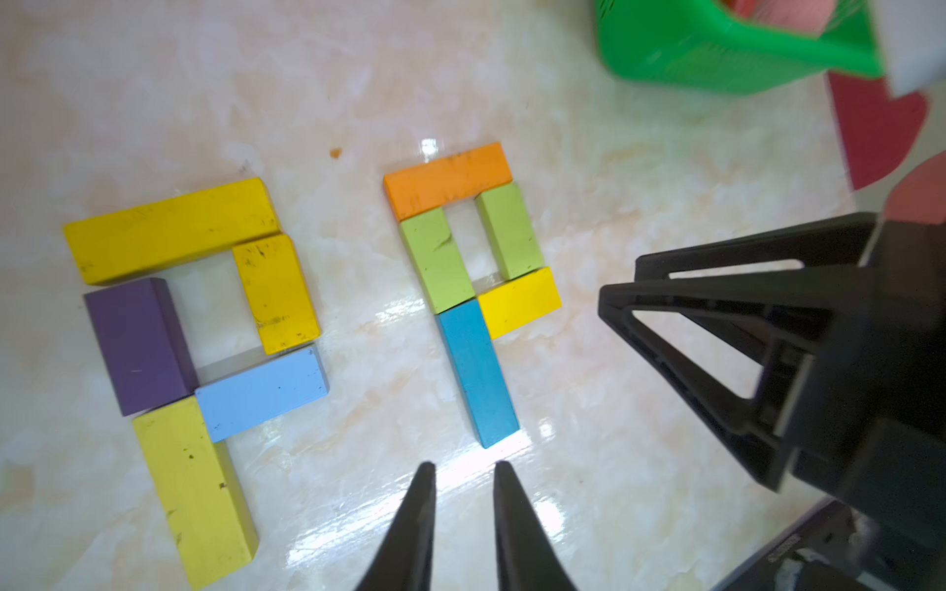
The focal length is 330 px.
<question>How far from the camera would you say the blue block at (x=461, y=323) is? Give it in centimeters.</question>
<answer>21.9 cm</answer>
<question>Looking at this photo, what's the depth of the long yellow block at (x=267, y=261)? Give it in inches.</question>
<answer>7.3 in</answer>
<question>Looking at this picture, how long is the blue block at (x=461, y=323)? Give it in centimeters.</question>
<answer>9.0 cm</answer>
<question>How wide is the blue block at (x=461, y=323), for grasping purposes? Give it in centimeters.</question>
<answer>2.9 cm</answer>
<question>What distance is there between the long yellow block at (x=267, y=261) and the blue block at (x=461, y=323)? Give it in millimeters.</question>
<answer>118 mm</answer>
